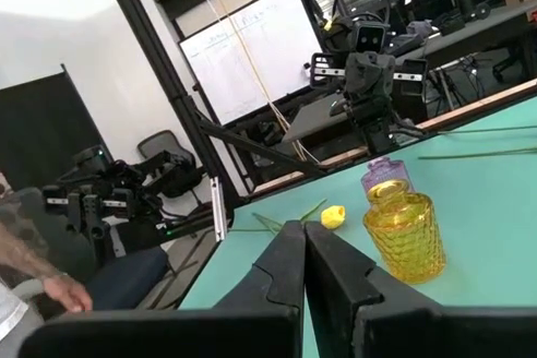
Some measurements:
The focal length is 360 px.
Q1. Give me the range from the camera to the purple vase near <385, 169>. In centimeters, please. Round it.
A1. about 50 centimeters

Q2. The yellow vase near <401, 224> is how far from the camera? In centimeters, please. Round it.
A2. about 36 centimeters

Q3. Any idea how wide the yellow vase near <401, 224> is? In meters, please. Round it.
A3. about 0.07 meters

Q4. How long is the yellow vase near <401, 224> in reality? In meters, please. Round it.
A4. about 0.11 meters

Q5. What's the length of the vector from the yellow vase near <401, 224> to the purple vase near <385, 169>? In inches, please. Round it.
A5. about 6 inches

